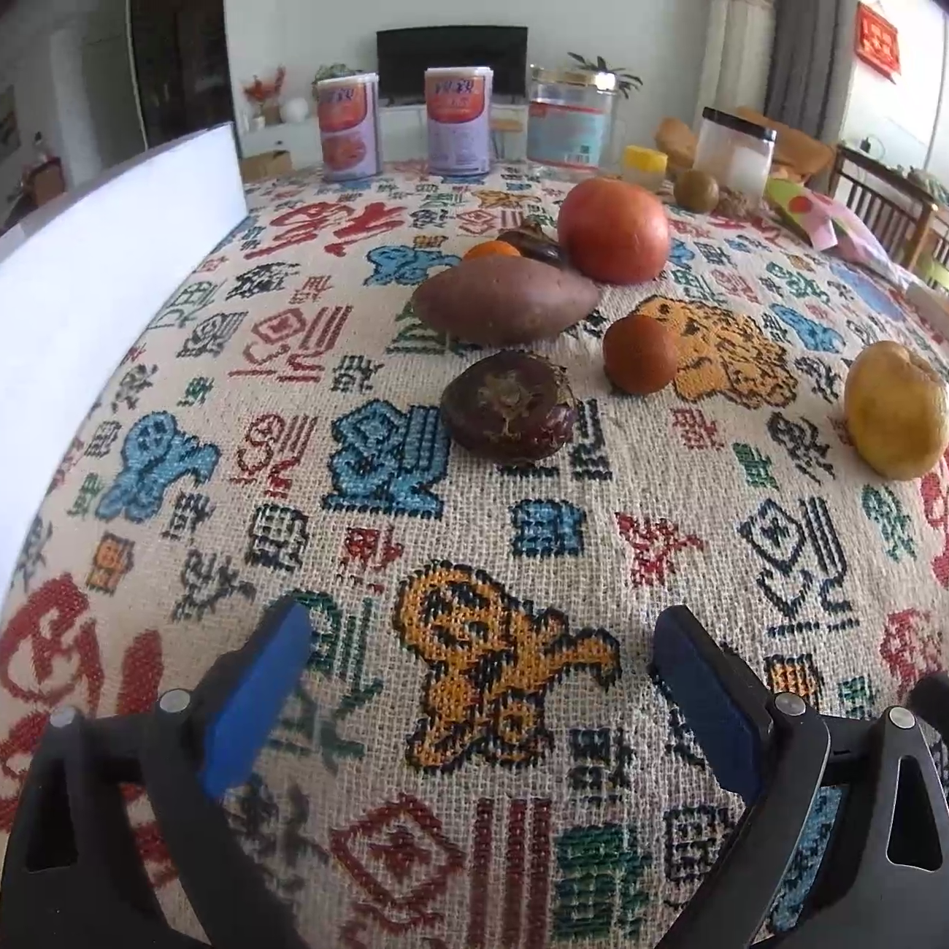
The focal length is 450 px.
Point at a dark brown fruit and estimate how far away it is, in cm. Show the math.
Position in the image: (509, 406)
Endpoints: (450, 434), (568, 386)
Size in the image = sqrt((568 - 450)^2 + (434 - 386)^2) = 127 px
Actual size: about 4.0 cm
Distance = focal length * actual size / size in the image = 450 * 4.0 / 127 = 14.2 cm
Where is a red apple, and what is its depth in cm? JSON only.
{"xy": [613, 230], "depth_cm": 20.2}
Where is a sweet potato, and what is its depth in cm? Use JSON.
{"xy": [506, 299], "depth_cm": 16.4}
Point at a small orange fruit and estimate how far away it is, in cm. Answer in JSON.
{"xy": [639, 355], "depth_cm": 15.6}
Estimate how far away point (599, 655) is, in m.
0.110
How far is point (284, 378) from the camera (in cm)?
17.7
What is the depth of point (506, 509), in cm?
14.0
